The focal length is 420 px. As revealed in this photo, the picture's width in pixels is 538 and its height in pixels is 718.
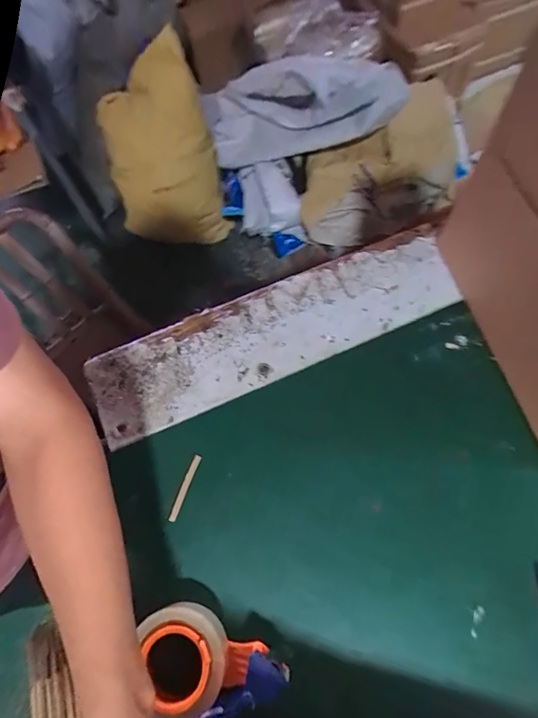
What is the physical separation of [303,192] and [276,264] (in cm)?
32.0

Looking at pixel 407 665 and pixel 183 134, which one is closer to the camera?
pixel 407 665

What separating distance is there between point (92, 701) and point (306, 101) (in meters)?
1.35

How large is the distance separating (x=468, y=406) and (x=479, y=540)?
16.1 centimetres

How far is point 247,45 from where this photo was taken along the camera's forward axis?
50.77 inches

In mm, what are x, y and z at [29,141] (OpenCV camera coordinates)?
(-691, -625, 1221)

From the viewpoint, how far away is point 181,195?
5.057ft

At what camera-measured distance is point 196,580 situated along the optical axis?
49.7 cm

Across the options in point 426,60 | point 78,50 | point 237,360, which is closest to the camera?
point 237,360

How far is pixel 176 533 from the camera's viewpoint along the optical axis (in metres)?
0.52

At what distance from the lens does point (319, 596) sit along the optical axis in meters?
0.49

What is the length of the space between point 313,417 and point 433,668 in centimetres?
30.1

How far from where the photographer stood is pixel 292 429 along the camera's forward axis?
0.56 meters

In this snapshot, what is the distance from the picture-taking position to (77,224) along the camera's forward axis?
1.51m

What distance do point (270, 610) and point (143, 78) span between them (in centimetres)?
156.3

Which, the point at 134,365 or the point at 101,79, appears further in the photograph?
the point at 101,79

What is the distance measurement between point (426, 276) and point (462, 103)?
1.11 m

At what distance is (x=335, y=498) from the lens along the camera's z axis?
0.53 m

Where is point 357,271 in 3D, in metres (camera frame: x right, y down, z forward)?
(0.138, -0.136, 0.658)

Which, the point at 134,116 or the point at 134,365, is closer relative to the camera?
the point at 134,365

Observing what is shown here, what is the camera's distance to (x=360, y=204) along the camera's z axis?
128.2cm

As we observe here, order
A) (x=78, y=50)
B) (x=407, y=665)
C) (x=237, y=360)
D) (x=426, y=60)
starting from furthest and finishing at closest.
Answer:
(x=78, y=50) > (x=426, y=60) > (x=237, y=360) > (x=407, y=665)

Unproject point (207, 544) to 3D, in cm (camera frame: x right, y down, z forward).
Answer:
(-7.5, 22.5, 51.6)
